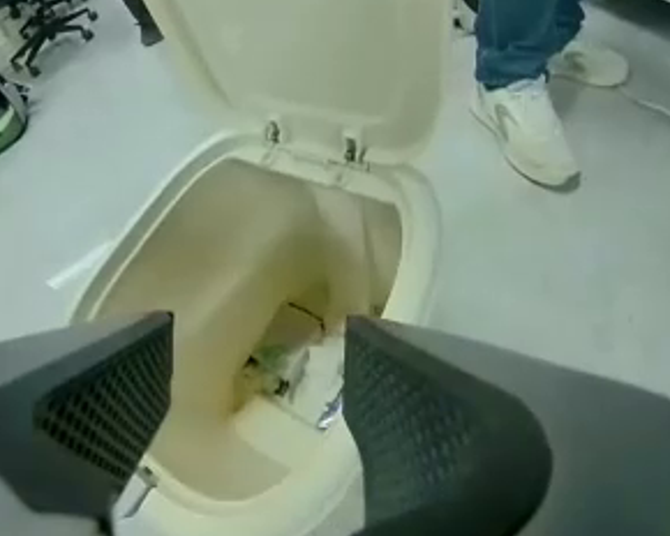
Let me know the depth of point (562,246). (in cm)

about 61.2cm

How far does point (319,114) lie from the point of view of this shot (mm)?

about 226mm

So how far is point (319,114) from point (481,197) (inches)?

about 21.0in

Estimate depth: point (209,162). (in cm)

about 26.5cm

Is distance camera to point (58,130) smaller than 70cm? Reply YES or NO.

NO

